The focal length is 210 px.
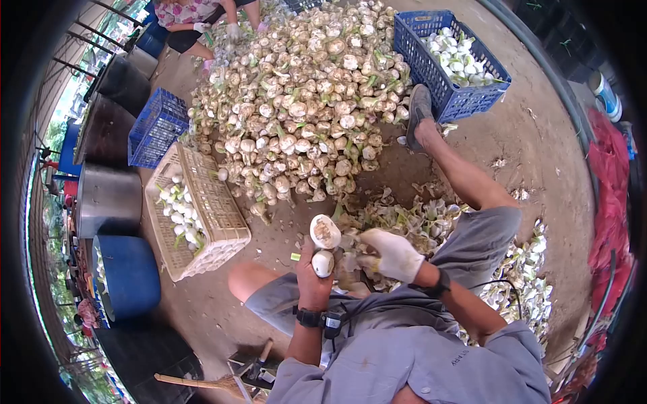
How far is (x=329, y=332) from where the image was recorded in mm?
365

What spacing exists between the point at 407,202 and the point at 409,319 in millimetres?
447

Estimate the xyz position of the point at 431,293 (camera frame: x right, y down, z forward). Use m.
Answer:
(0.193, 0.159, 0.326)

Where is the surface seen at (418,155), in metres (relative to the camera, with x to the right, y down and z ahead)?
(0.344, -0.197, 0.714)

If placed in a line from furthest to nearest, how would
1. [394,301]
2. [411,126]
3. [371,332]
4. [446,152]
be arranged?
[411,126]
[446,152]
[394,301]
[371,332]

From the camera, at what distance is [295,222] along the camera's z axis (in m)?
0.82

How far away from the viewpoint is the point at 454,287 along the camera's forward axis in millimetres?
308

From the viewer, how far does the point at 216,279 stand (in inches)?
35.56

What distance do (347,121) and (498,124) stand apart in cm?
71.4

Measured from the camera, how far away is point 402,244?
0.36 metres

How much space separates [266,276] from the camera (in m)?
0.50

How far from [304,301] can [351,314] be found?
0.15 meters

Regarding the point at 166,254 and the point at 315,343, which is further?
the point at 166,254

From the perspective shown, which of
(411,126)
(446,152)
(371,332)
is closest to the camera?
(371,332)

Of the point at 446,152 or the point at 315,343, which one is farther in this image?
the point at 446,152

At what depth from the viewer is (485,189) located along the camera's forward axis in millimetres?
424

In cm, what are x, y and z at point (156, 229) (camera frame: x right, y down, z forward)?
(-77.9, 10.2, 70.3)

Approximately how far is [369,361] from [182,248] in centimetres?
94.5

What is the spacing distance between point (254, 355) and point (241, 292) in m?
0.66

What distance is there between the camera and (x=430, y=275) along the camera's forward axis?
32.4 cm

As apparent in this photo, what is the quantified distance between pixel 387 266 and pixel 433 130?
51.7 centimetres

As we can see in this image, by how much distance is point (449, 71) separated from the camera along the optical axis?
0.54m

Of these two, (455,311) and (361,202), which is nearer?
(455,311)
